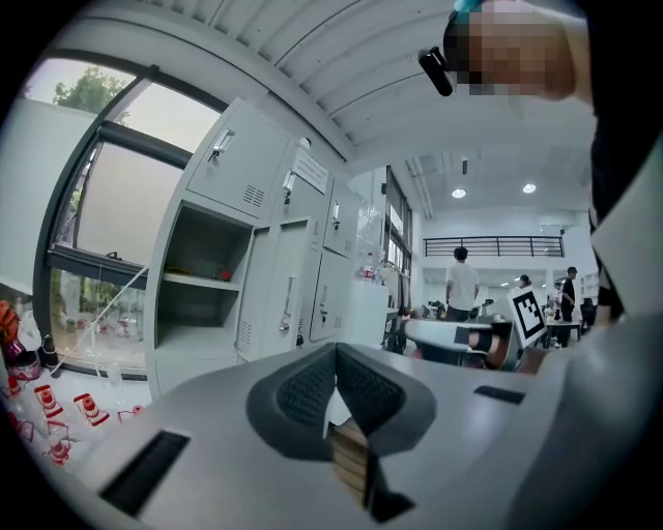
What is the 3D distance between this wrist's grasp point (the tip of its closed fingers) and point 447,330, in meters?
0.12

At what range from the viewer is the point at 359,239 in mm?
1048

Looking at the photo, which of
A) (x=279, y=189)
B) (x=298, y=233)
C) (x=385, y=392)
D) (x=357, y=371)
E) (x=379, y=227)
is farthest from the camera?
(x=379, y=227)

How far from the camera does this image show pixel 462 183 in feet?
12.42

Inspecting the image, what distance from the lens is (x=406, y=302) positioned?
2.36 metres

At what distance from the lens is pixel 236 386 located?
0.174 feet

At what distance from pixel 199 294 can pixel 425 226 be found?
6864mm

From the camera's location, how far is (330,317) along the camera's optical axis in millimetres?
788

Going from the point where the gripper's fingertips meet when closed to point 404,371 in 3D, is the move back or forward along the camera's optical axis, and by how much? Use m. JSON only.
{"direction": "back", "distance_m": 0.044}

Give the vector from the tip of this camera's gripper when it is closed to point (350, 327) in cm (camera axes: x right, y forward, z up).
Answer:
(10.2, 81.1, -33.2)

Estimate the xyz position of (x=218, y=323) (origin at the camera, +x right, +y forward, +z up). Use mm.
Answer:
(-542, 619, -276)

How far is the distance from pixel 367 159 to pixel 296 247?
5.449ft

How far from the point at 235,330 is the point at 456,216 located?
23.145 ft

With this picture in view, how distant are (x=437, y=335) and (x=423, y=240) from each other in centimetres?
652.6

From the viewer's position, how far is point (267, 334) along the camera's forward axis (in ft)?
1.22

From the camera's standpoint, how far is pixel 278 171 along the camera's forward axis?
0.55 metres

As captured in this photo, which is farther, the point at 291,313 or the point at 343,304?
the point at 343,304

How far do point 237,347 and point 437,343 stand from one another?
1.784ft

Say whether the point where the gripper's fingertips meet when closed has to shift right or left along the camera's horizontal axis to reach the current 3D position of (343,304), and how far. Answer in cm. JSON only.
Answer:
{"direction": "right", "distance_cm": 5.2}

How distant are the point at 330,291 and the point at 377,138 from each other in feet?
5.81

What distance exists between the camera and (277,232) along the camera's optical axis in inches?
16.63

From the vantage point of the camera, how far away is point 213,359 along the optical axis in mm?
377

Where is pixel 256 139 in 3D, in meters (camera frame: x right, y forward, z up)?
(-0.288, 0.461, 0.477)

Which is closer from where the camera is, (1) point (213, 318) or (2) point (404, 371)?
(2) point (404, 371)

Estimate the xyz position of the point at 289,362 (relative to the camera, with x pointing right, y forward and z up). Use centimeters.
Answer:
(-2.5, 7.9, -5.6)

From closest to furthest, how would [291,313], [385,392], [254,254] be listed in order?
[385,392]
[291,313]
[254,254]

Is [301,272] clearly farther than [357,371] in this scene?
Yes
